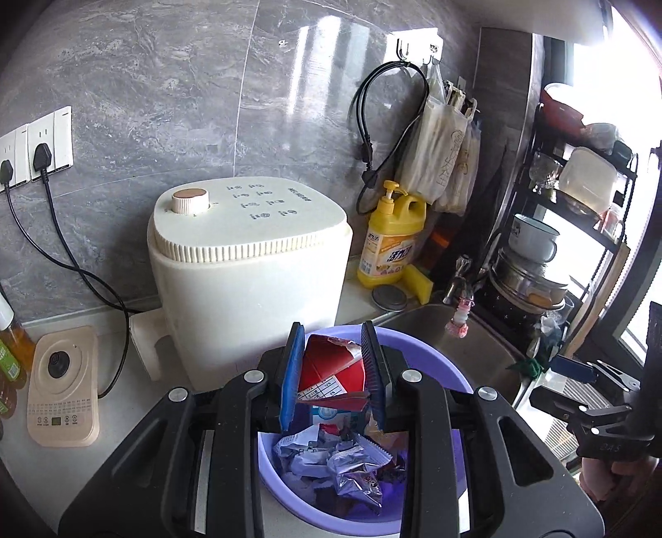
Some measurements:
In this picture, how far from the camera is the yellow detergent bottle? Tell me briefly.
Answer: Maybe 49.1 cm.
What is the length of the yellow detergent bottle at its widest or tallest, whichever is longer? Tell me briefly.
Answer: 22.0 cm or so.
Looking at this photo, what's the depth of the purple plastic bucket? Tell me briefly.
Answer: I'd say 23.0 cm.
How far away from the viewer does the white appliance located at column 249, row 256 sit? Tell me briefly.
Answer: Somewhere near 17.4 cm.
